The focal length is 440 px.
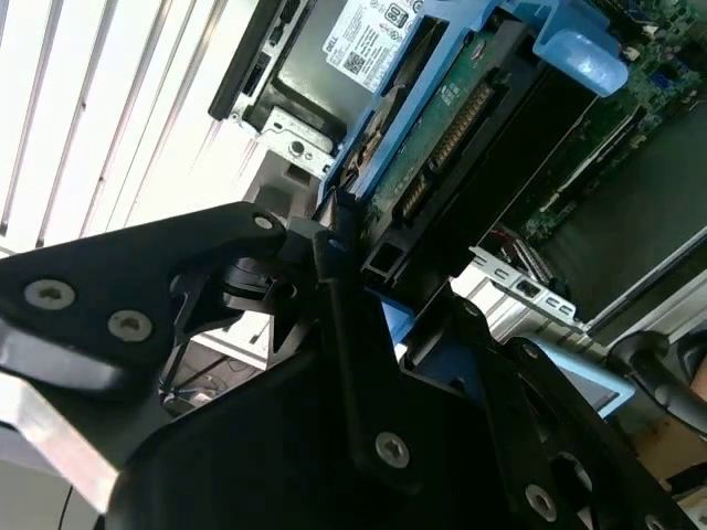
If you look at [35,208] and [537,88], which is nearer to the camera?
[537,88]

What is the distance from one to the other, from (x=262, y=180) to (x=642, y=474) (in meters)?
0.42

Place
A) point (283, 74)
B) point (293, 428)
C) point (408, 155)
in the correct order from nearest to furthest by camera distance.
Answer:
point (293, 428)
point (408, 155)
point (283, 74)

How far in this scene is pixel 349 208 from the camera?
0.14m

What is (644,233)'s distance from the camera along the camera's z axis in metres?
0.36

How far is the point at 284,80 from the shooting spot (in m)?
0.27

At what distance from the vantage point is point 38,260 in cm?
7.0

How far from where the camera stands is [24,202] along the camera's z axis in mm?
482

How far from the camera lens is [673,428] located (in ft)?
6.22

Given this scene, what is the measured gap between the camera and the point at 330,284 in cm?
9.6

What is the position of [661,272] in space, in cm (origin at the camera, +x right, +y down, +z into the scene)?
(23.7, 0.7, 33.2)

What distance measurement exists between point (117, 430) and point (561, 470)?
8.9 cm

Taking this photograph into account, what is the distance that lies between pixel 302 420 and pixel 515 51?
0.296 feet

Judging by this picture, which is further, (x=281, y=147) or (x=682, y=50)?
(x=682, y=50)

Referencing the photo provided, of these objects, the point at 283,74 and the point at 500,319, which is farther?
the point at 500,319

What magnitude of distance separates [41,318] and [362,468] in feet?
0.17

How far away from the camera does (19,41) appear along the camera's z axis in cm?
39.4

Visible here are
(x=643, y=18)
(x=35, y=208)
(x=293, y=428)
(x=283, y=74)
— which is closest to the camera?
(x=293, y=428)

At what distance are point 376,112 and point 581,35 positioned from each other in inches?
4.26

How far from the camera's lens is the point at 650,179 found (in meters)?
0.39

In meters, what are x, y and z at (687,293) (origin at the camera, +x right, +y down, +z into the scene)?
(0.434, 0.039, 0.559)

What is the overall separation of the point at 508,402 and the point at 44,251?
9.0 cm

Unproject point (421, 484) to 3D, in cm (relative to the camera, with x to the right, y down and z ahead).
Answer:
(1.0, 3.2, 6.3)
